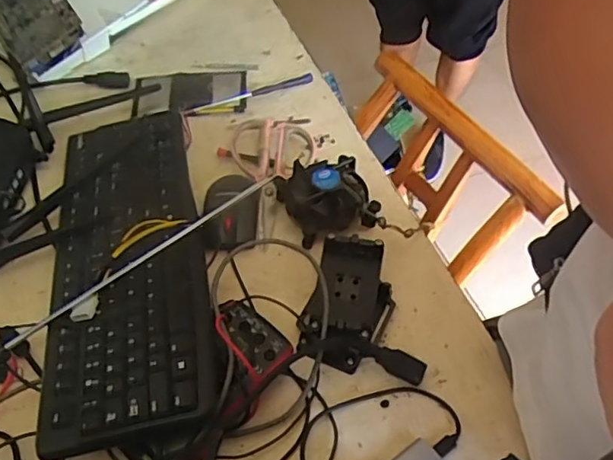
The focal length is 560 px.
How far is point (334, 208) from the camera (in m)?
0.587
